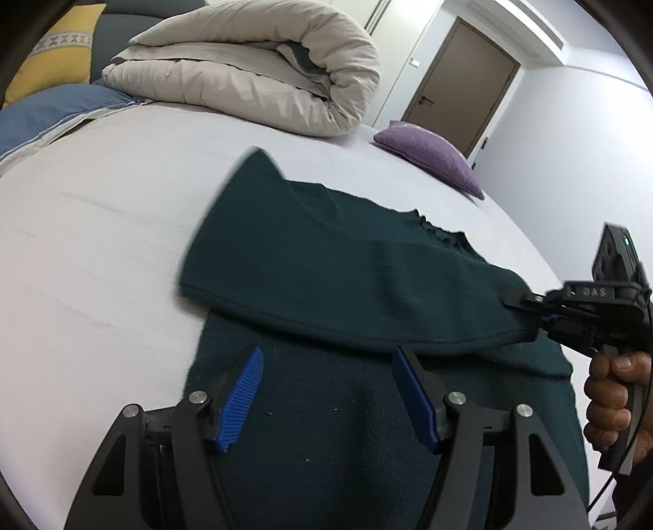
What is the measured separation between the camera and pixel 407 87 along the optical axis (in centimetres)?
183.6

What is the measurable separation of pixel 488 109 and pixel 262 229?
115.24 inches

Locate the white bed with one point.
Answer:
(102,245)

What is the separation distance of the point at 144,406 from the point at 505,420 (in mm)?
147

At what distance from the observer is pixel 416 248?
0.197 meters

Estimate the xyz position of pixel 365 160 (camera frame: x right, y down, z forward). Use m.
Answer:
(0.081, -0.255, 0.487)

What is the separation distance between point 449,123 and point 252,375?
2.895 m

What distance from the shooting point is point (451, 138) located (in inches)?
83.79

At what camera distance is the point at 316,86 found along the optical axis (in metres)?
0.450

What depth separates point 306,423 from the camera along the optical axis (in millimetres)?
104

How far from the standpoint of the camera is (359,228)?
0.235 metres

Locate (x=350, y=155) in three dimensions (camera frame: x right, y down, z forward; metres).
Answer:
(0.048, -0.253, 0.468)

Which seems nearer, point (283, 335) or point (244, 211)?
point (283, 335)

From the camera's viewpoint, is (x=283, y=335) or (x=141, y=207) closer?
(x=283, y=335)

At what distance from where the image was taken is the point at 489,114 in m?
1.767

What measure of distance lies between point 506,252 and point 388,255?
0.475 meters

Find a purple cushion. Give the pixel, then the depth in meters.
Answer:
[429, 151], 0.633 meters

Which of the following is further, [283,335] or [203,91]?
[203,91]

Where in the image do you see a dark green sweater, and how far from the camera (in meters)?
(367, 408), 0.119 meters

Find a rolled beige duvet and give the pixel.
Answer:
(253, 69)

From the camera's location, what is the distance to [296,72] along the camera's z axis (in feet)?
1.423
